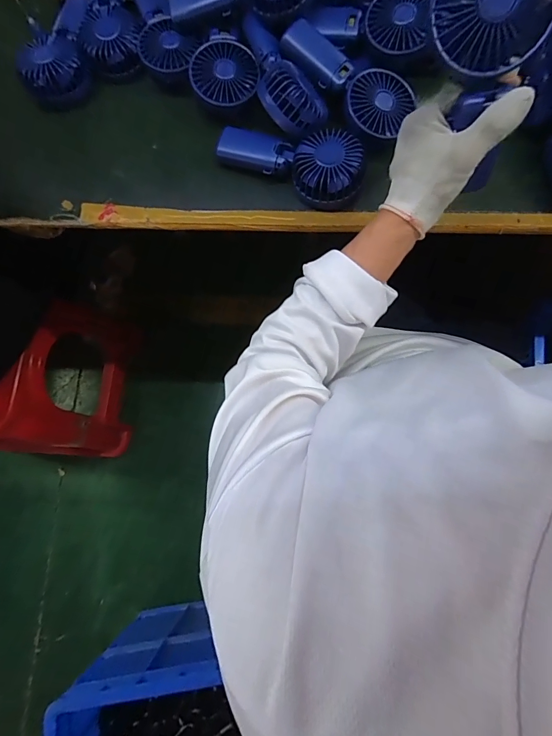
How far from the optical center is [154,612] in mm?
1008

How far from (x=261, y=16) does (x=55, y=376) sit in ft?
3.560

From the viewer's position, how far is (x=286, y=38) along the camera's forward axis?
41.1 centimetres

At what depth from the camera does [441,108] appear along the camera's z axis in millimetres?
290

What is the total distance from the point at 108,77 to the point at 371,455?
592mm

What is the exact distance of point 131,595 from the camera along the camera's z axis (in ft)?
3.291

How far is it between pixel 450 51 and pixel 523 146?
0.234 m

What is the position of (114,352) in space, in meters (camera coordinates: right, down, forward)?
(-0.468, -0.052, 1.089)

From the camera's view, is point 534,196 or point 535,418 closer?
point 535,418

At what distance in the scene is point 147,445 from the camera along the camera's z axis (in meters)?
1.082

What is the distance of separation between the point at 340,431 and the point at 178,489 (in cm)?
91.0

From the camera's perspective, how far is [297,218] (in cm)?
44.8

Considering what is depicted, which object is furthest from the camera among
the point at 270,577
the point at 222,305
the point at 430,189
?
the point at 222,305

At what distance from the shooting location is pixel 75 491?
41.99 inches

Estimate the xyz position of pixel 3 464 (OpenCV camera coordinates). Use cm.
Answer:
(-78.2, 26.8, 111.2)

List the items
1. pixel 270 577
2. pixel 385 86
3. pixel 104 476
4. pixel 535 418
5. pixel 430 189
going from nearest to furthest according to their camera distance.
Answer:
1. pixel 270 577
2. pixel 535 418
3. pixel 430 189
4. pixel 385 86
5. pixel 104 476

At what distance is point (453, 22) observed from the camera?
0.243 m

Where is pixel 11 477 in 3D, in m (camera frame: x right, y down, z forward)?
(-0.748, 0.300, 1.099)

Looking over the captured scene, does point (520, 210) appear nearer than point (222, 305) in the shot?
Yes

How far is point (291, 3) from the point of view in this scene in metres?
0.398

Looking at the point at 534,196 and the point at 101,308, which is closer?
the point at 534,196

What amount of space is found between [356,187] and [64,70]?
1.348ft

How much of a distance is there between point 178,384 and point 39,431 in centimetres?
41.8
